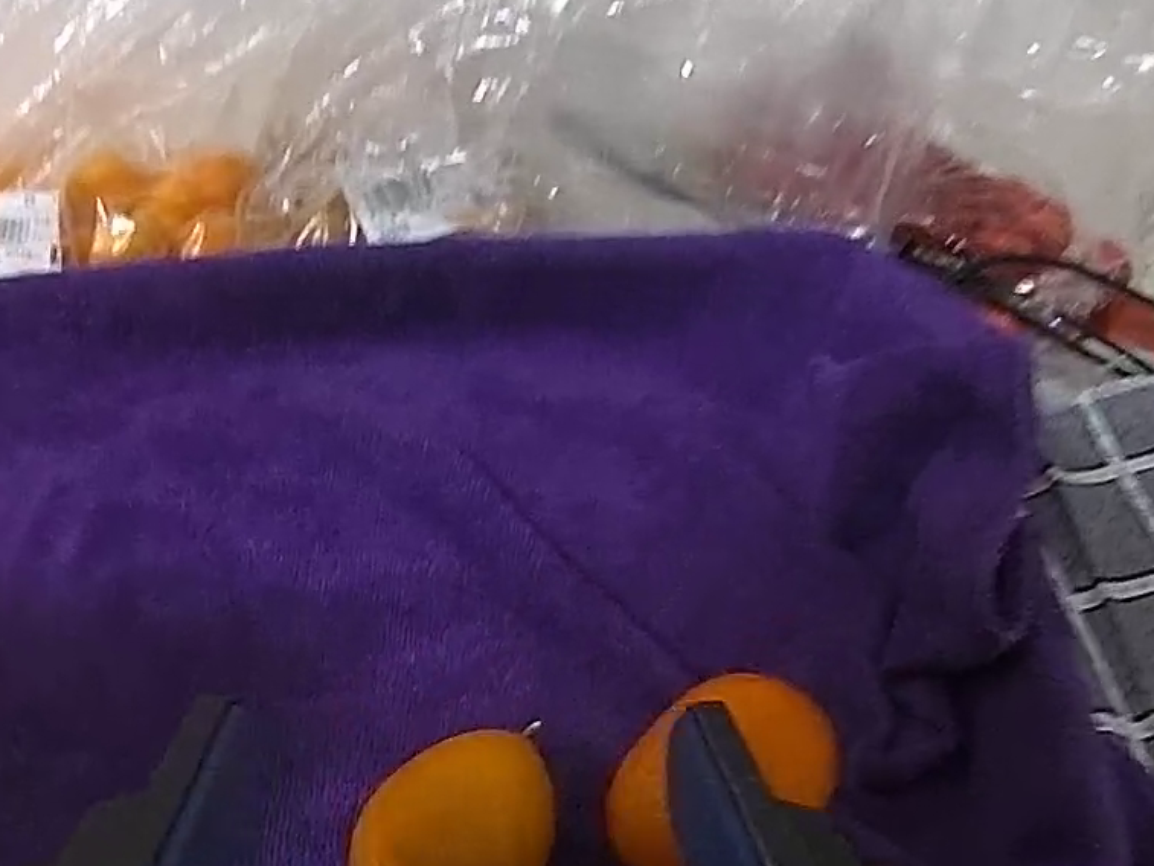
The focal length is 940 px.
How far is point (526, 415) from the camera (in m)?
0.254
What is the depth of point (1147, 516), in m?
0.204
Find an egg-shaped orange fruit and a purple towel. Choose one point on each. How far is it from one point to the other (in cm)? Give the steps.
Egg-shaped orange fruit: at (455, 837), depth ≈ 14.0 cm
Purple towel: at (395, 499), depth ≈ 23.6 cm
Offset in the image plane ≈ 5.3 cm
Depth offset = 23.6 - 14.0 = 9.6 cm
Total distance = sqrt(offset in the image plane^2 + depth offset^2) = sqrt(5.3^2 + 9.6^2) = 11.0 cm
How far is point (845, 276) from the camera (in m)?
0.247
